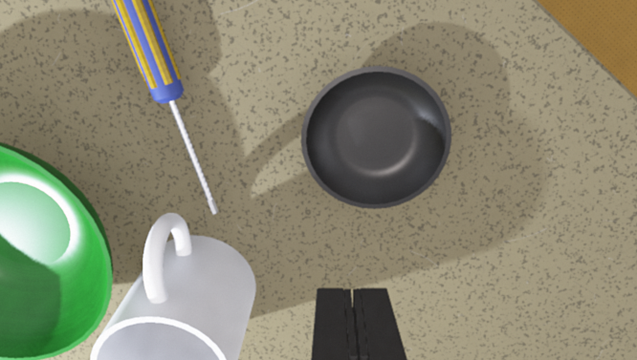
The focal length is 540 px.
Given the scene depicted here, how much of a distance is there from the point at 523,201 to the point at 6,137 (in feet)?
1.079

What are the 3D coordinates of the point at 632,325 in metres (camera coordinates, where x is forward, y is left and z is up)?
(0.371, -0.220, -0.102)

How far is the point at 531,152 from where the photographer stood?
0.326m

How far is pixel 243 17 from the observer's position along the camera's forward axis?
0.304 m

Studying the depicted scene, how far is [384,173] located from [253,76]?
0.098 metres

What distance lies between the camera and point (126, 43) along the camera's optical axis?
1.027 ft

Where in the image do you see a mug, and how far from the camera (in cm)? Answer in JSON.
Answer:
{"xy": [171, 355], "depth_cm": 35.6}

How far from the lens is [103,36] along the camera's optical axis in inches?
12.29

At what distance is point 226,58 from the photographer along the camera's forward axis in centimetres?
31.4

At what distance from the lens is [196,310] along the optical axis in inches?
11.51

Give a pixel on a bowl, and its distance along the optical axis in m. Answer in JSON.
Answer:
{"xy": [376, 137], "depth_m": 0.323}

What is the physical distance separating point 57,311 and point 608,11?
1113 millimetres

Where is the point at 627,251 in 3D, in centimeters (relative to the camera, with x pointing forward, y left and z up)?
(34.9, -20.3, -4.7)

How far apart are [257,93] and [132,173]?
0.099 m

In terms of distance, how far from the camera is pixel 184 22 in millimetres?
307

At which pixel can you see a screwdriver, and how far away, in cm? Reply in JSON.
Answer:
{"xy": [154, 57], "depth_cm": 29.7}

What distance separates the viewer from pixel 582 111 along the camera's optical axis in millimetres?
315

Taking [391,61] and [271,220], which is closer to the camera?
[391,61]
